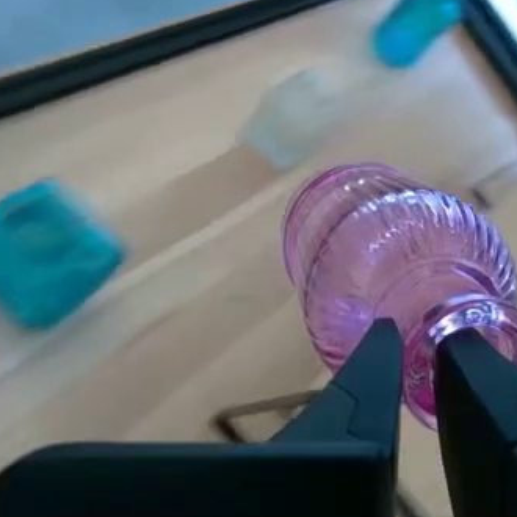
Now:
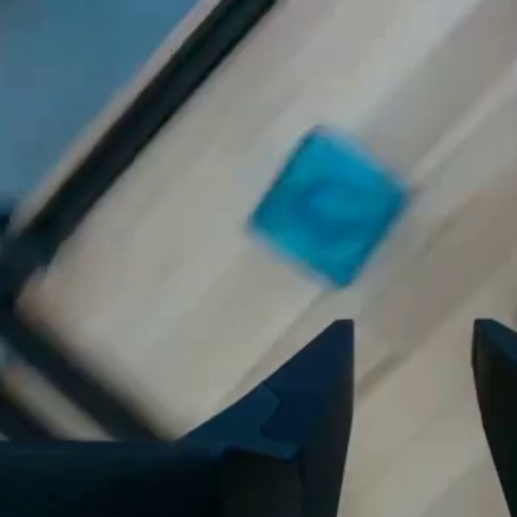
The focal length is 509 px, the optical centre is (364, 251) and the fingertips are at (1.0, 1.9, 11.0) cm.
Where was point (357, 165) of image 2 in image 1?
[71, 207]
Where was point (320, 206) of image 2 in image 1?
[28, 232]
